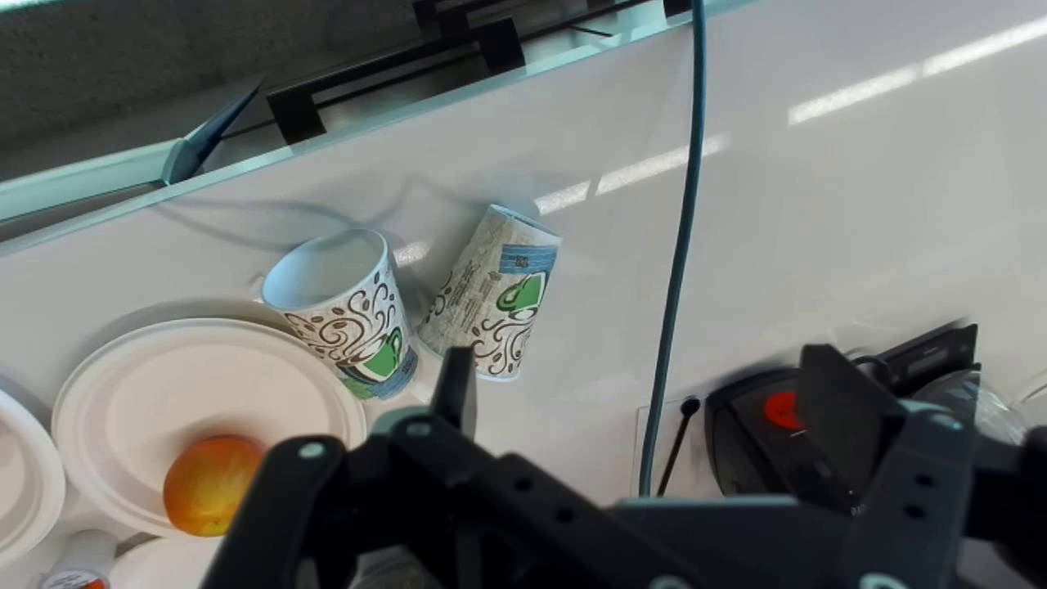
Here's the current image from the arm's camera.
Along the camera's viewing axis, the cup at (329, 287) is 0.391 metres out.
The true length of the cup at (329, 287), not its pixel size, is 0.120 metres.
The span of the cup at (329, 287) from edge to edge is 0.074 metres.
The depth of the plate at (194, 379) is 0.468 metres.
